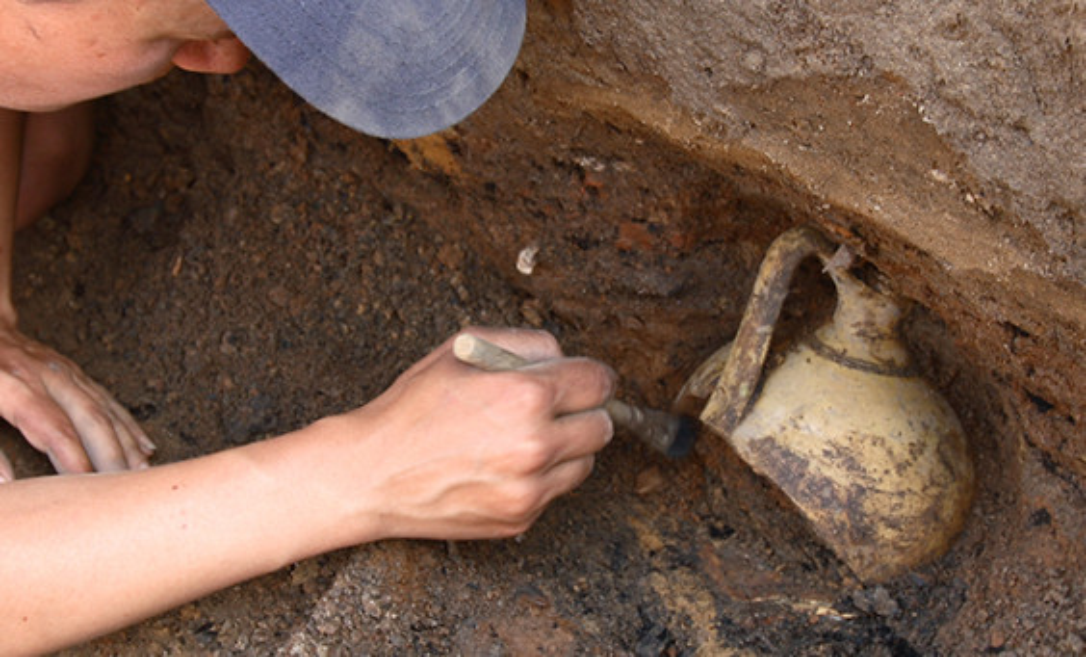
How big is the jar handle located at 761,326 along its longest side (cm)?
13.0 cm.
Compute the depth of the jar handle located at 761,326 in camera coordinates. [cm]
97.2 cm.
